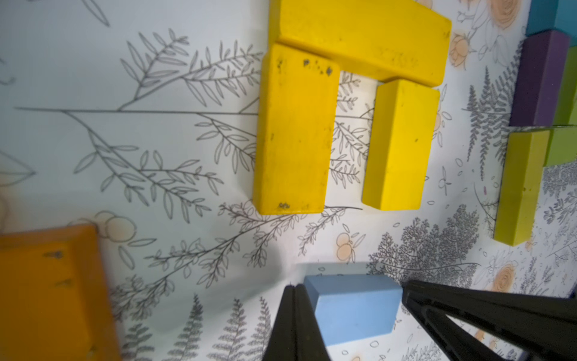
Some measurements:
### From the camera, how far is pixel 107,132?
About 6.9cm.

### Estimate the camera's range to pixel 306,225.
Estimated at 10.4cm.

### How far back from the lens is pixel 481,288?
Its depth is about 18.9cm.

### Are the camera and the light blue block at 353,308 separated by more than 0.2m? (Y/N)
N

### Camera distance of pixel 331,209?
Approximately 10.8cm.

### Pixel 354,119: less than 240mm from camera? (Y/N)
Y

